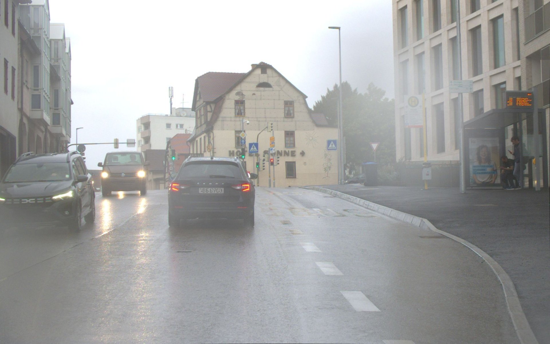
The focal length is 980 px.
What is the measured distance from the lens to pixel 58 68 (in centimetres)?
4985

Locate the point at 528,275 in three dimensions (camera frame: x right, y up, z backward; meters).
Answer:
(3.25, -1.35, -12.50)

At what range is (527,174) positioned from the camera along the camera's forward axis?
3264 cm

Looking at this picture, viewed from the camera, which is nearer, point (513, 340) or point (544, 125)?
point (513, 340)

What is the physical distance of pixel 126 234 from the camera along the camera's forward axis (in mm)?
18726

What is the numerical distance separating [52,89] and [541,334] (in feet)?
134

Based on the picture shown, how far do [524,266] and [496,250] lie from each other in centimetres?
209

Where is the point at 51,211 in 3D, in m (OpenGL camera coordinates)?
(-4.38, -0.83, -19.42)

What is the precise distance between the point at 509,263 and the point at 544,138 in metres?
17.4

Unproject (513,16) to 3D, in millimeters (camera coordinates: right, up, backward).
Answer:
(13154, 8261, -53767)

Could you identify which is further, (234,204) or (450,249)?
(234,204)

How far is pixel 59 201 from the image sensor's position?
19590 millimetres

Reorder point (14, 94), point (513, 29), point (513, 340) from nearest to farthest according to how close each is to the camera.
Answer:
point (513, 340)
point (14, 94)
point (513, 29)

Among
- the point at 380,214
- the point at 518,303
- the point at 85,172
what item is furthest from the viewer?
the point at 380,214

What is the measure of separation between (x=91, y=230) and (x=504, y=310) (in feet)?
36.8

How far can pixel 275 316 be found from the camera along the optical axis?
933 cm

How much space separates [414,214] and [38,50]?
27885 millimetres

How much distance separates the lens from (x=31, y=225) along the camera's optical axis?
1942 cm

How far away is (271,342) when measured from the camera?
8.04m

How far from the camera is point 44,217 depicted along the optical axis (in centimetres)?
1945

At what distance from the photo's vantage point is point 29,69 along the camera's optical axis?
143 ft

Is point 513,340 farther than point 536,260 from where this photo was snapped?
No

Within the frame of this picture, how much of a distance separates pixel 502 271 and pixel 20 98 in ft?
103
